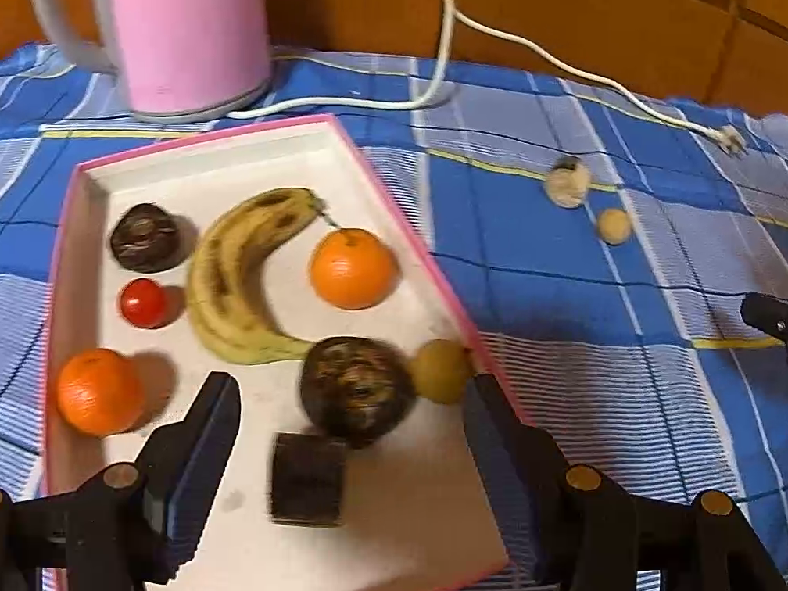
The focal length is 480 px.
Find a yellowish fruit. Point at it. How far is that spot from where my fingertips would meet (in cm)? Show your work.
Where the fingertips would meet: pixel (348, 379), depth ≈ 13.1 cm
Yellowish fruit: pixel (444, 371), depth ≈ 19.8 cm
Forward = object depth - fingertip depth = 19.8 - 13.1 = 6.7 cm
Right of the fingertips ≈ 4.1 cm
Down from the fingertips ≈ 1.5 cm
Straight-line distance = √(forward² + right² + down²) = √(6.7² + 4.1² + 1.5²) = 8.0 cm
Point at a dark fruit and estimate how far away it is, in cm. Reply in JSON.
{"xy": [147, 238], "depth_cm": 24.7}
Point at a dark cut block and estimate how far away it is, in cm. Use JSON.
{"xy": [307, 481], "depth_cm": 14.8}
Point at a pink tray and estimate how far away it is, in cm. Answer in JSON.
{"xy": [77, 258], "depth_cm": 24.8}
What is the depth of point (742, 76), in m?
0.469
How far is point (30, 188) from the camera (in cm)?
32.3
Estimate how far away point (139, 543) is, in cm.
6.3
